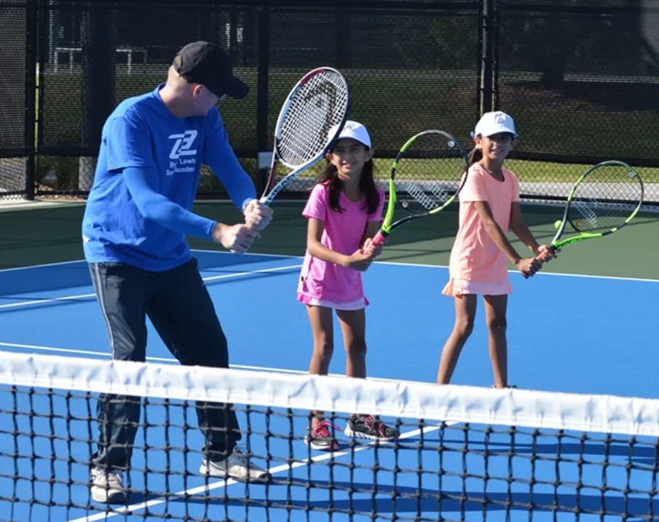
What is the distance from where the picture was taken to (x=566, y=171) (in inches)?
992

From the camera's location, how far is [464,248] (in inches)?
363

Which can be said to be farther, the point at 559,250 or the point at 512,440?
the point at 559,250

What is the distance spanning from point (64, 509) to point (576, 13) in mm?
14537

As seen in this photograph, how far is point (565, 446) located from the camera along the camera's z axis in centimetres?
874

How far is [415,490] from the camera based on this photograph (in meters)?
7.78

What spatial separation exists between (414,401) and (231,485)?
7.88ft

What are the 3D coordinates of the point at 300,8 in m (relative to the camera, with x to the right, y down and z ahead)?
(-0.31, -2.74, 21.17)

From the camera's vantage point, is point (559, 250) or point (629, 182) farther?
point (629, 182)

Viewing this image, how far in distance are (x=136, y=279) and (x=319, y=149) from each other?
940mm

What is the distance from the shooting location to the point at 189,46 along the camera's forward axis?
7.07 m

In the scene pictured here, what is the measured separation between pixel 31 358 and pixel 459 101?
51.9ft

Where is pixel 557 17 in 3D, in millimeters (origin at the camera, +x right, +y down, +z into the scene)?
(2443, -2611, 20950)

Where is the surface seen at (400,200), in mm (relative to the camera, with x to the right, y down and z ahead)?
(336, -289, 9312)

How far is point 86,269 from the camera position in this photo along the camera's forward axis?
51.1 feet

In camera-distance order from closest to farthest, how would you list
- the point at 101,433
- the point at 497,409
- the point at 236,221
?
the point at 497,409
the point at 101,433
the point at 236,221

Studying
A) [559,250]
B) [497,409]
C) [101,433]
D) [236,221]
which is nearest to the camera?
[497,409]

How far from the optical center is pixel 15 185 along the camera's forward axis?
21.8m

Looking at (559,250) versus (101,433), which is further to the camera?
(559,250)

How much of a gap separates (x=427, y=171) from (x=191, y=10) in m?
3.09

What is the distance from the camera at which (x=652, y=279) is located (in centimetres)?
1529

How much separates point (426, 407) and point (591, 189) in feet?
56.8

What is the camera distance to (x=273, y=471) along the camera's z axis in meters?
8.00
